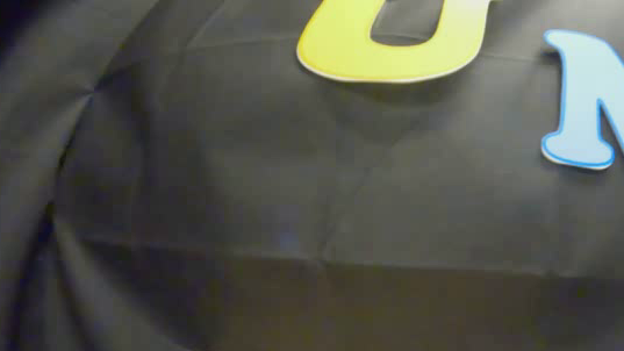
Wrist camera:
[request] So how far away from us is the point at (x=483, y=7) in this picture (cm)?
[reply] 59.2 centimeters
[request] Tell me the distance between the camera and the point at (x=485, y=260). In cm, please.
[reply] 44.6 centimeters
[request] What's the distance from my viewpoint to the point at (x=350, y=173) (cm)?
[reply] 54.3 centimeters
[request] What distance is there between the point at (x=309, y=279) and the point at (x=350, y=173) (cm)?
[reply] 17.9 centimeters
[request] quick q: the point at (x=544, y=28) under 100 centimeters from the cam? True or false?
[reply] true
